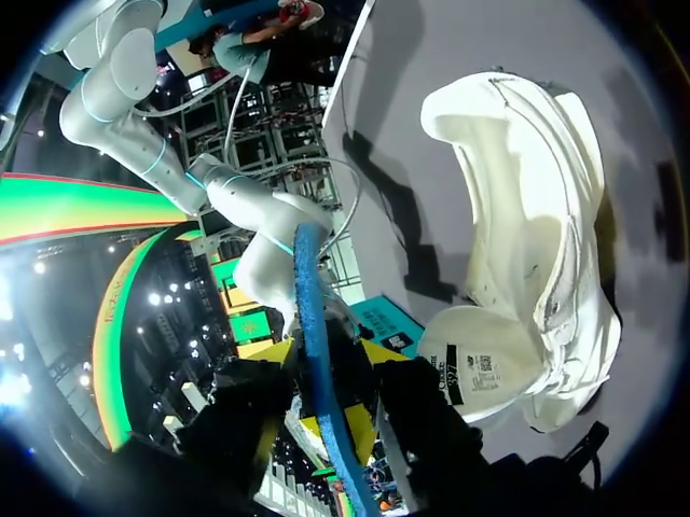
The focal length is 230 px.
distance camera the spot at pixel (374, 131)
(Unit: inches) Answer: 16.0
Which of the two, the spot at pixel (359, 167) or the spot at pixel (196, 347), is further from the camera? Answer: spot at pixel (196, 347)
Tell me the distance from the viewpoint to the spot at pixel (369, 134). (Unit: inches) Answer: 17.0
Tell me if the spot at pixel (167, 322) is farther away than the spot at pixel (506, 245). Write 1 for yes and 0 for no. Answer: 1
